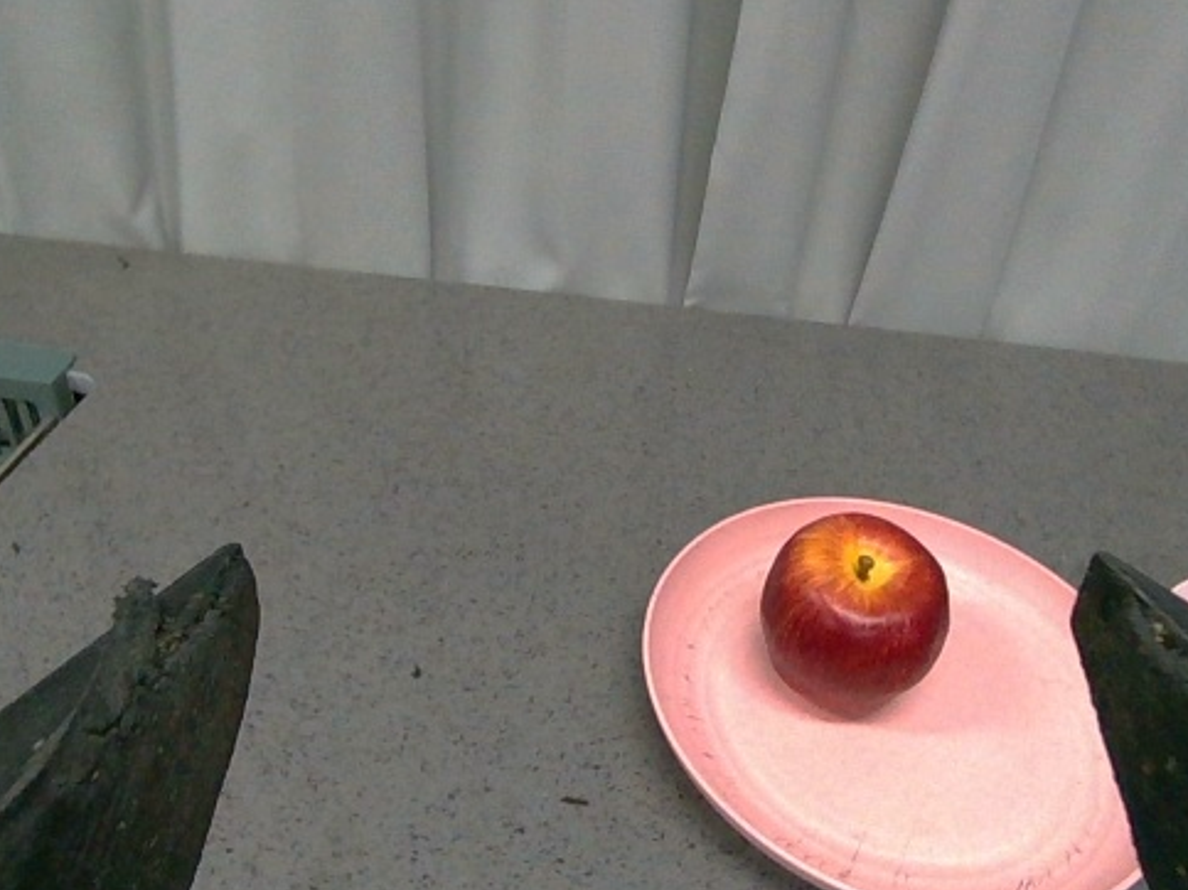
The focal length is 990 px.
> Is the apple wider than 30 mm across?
yep
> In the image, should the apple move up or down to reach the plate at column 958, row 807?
down
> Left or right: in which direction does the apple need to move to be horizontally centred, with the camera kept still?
left
